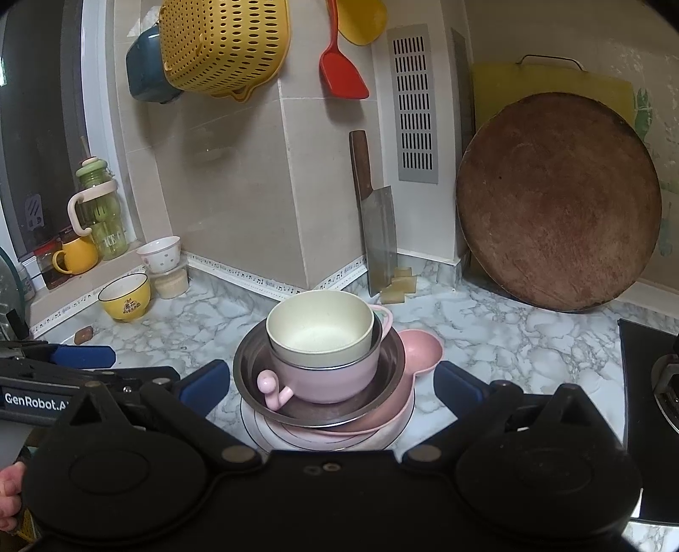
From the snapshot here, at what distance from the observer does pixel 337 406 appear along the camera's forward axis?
31.0 centimetres

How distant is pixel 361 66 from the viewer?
1.479 ft

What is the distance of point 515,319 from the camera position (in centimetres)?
48.4

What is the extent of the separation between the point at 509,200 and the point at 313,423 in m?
0.443

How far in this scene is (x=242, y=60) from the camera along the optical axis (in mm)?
291

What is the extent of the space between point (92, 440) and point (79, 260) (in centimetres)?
75.5

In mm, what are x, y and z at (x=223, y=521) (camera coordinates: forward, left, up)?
(38, 18, -37)

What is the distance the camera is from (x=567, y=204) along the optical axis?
1.271 ft

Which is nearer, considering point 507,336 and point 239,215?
point 507,336

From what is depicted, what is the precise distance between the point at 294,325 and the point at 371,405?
13.5 cm

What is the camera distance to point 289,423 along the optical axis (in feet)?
0.889

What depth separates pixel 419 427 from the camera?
33.3 cm

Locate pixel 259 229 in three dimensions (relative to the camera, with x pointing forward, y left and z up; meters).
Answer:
(0.500, 0.120, 0.096)

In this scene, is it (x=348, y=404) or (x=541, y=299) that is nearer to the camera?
(x=348, y=404)

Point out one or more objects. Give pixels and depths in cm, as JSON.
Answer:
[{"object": "pink handled bowl", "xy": [327, 380], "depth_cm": 29.1}, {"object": "cream bowl", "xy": [321, 325], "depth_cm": 38.2}, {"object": "steel bowl", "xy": [248, 382], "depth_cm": 32.4}, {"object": "cleaver", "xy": [378, 238], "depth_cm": 56.8}, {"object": "white plate", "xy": [263, 429], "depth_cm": 33.6}, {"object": "pink eared plate", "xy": [422, 350], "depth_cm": 37.5}]

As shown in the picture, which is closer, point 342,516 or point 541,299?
point 342,516

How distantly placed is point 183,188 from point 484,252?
62.4 centimetres

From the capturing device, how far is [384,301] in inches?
22.66
